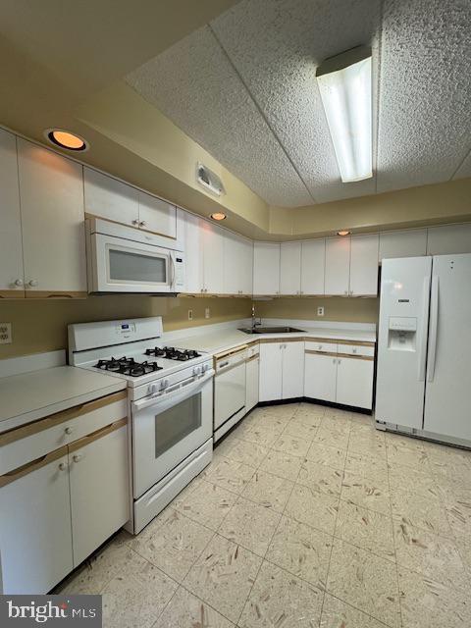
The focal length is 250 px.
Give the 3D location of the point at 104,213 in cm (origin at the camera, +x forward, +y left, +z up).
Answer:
(160, 84, 64)

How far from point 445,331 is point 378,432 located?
47.4 inches

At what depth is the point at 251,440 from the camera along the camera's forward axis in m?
2.46

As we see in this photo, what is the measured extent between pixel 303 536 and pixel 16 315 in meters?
2.14

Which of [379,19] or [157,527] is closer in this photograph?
[379,19]

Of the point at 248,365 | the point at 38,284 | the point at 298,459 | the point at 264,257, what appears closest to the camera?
the point at 38,284

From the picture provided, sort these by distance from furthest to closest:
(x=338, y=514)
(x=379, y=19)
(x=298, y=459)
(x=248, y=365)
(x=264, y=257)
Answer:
(x=264, y=257) > (x=248, y=365) > (x=298, y=459) > (x=338, y=514) > (x=379, y=19)

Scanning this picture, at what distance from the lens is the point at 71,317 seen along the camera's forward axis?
1.73 meters

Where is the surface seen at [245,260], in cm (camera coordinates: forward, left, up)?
(324, -13, 69)

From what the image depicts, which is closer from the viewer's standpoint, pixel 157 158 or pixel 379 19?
pixel 379 19

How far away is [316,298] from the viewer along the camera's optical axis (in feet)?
11.9

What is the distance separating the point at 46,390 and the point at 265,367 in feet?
7.41

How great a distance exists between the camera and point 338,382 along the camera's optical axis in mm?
3012

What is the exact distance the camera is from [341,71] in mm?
1153

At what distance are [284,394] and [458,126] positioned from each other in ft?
9.30

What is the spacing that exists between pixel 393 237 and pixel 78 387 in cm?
336

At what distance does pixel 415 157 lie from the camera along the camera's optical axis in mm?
1960

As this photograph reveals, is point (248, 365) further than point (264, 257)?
No

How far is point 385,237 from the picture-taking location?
116 inches

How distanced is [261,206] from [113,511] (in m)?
2.89

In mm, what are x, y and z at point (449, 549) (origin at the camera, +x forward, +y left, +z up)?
(1400, -1200, -1321)

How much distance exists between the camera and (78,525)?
3.94ft

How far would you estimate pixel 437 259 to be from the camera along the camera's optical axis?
2.34m
